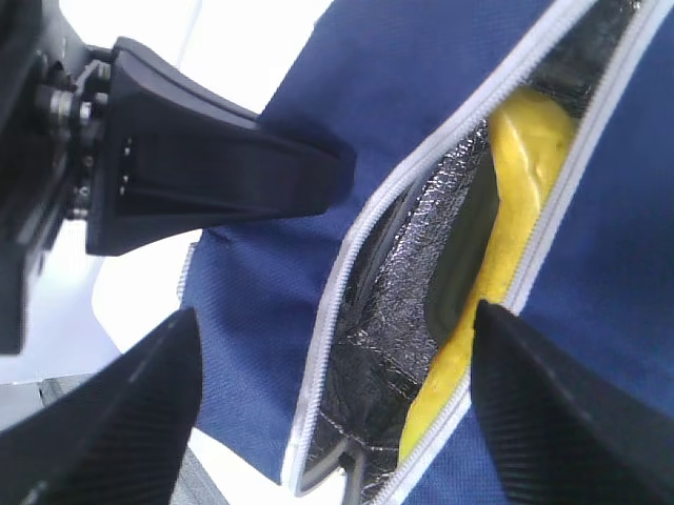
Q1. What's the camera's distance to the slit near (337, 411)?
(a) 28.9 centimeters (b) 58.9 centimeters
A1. a

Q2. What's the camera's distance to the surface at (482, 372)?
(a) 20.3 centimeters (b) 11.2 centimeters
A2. b

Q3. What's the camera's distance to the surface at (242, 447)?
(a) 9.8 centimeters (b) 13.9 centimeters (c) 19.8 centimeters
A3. c

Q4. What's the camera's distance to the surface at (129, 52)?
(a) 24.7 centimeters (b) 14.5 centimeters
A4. b

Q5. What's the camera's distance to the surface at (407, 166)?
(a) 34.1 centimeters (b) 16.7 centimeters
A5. b

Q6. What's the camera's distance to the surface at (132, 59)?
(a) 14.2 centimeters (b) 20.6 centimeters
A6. a

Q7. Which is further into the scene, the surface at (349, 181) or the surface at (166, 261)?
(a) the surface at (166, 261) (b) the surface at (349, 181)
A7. a

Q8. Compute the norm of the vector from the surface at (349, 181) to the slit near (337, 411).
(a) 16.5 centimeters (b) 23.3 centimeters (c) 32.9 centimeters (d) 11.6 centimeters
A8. a

